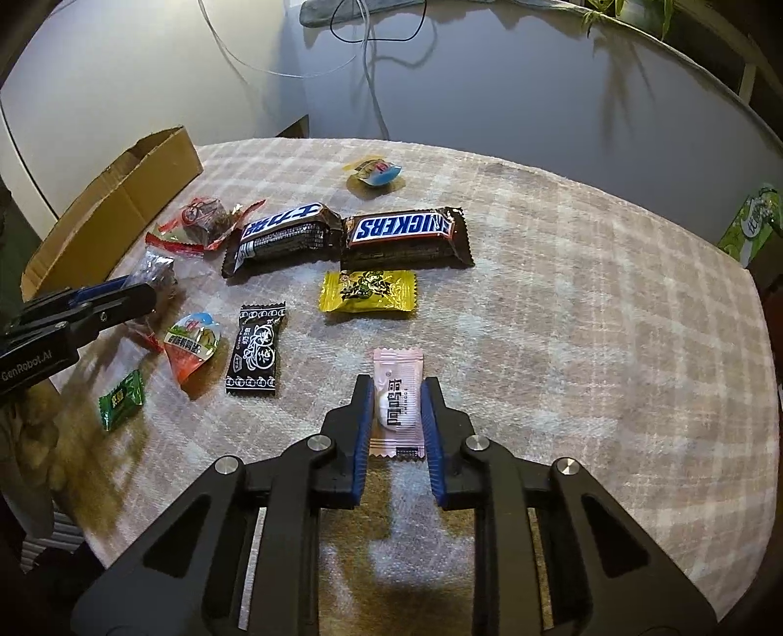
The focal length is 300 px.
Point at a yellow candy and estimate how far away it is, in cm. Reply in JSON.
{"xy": [355, 292], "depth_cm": 15.0}
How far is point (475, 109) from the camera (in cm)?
51.0
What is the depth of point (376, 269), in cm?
16.3
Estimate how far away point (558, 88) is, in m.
0.394
